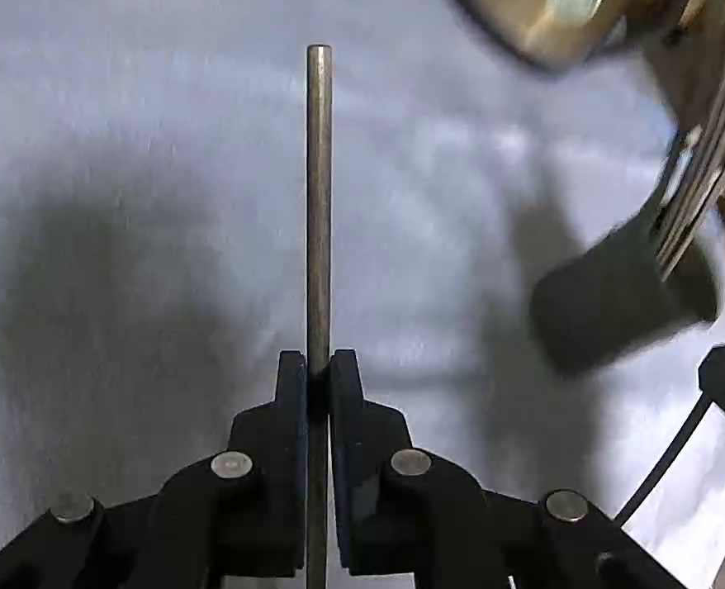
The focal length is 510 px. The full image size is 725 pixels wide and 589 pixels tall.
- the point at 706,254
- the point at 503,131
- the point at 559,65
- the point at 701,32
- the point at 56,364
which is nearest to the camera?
the point at 56,364

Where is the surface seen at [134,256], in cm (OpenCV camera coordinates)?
(-10.7, -1.6, 22.2)

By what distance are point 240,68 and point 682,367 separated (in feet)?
1.401

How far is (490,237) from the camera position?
1.083 ft

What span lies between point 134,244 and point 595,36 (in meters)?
0.446

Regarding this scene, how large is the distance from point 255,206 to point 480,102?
0.228m

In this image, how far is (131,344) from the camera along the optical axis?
20.8 centimetres

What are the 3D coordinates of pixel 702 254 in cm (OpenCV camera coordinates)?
(21.1, -1.7, 26.2)

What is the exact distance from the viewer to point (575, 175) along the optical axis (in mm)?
408

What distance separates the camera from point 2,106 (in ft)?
0.693

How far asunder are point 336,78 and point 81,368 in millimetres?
248

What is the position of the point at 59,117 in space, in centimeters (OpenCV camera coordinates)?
(-16.3, -9.3, 22.6)

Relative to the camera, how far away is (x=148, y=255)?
0.740 ft

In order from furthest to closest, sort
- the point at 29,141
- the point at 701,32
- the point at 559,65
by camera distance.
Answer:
the point at 701,32 → the point at 559,65 → the point at 29,141

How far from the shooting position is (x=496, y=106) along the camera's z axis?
39.6 centimetres

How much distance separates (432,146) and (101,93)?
21.8 cm

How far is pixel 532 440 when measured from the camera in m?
0.284

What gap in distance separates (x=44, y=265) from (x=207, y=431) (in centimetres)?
10.7

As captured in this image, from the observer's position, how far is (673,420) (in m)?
0.353

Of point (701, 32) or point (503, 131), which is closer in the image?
point (503, 131)

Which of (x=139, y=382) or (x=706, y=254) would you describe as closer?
(x=139, y=382)

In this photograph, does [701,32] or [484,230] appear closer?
[484,230]

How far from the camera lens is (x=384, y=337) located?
26.7cm
